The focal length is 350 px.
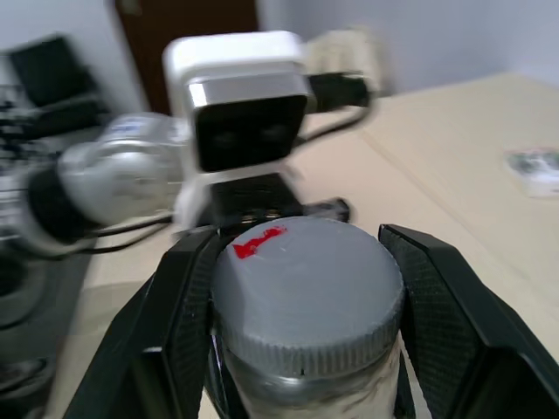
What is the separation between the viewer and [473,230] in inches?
14.29

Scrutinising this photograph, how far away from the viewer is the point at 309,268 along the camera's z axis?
8.3 centimetres

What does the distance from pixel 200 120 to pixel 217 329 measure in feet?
0.225

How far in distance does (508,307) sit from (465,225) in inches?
13.71

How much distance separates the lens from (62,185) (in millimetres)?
232

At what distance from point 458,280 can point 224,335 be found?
1.97 inches

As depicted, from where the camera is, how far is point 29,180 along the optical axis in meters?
0.234

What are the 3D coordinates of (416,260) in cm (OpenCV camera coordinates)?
(3.3, 1.2, 7.9)

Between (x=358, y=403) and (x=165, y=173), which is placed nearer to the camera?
(x=358, y=403)

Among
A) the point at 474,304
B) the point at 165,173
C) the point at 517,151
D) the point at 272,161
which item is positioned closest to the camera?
the point at 474,304

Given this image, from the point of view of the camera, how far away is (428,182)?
0.442 meters

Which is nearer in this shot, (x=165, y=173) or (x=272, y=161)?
(x=272, y=161)

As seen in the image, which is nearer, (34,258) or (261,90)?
(261,90)

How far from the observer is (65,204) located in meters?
0.231

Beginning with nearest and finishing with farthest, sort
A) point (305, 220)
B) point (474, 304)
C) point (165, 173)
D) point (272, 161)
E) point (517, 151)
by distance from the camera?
1. point (474, 304)
2. point (305, 220)
3. point (272, 161)
4. point (165, 173)
5. point (517, 151)

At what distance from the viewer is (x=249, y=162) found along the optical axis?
5.85 inches

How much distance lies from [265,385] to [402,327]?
36 mm

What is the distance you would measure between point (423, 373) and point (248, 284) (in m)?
0.042

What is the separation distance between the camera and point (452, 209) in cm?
39.3

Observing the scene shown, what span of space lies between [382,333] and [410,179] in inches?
16.44

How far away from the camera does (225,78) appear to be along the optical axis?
0.113 metres

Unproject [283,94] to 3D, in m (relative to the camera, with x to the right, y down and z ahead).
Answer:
(0.003, -0.039, 0.117)

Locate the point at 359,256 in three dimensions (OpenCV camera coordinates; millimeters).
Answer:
(21, 12, 85)
